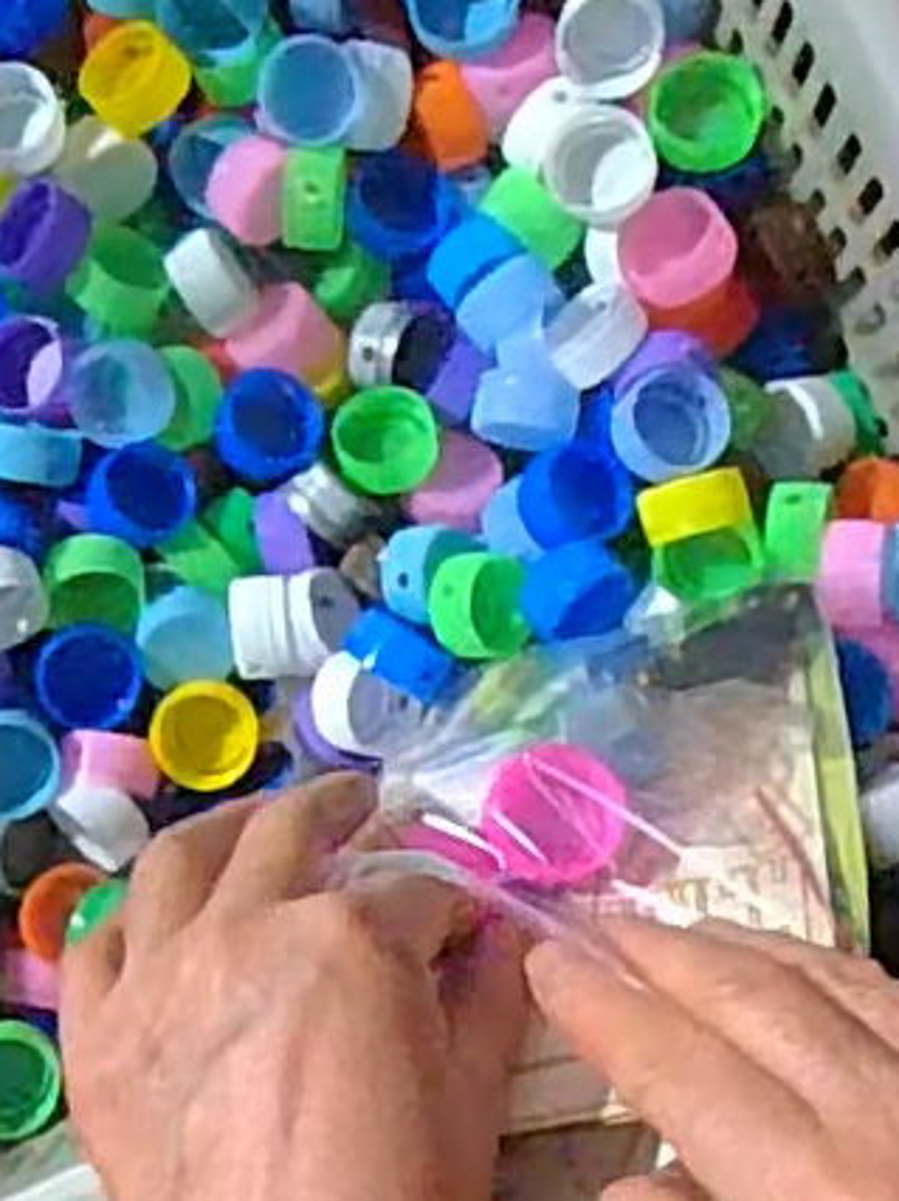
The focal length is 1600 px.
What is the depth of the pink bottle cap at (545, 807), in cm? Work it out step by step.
Edge pixels: (478, 820), (629, 820)
Real span ~ 3.6 cm
Apparent span = 629 - 478 = 151 px
Depth = focal length * real span / apparent span = 1600 * 3.6 / 151 = 38.1 cm
